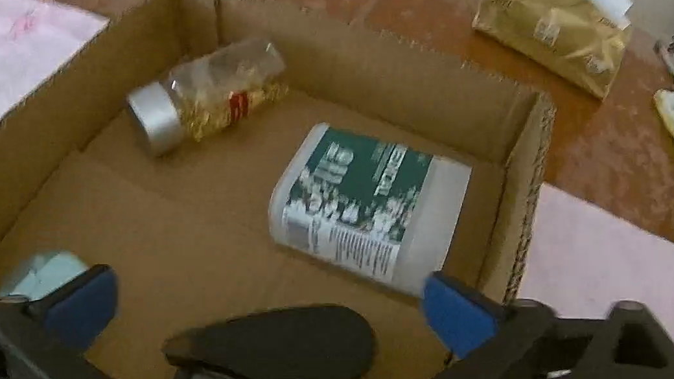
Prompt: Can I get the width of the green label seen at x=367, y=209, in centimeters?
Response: 5.4 cm

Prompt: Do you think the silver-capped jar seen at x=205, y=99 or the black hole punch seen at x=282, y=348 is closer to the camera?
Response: the black hole punch

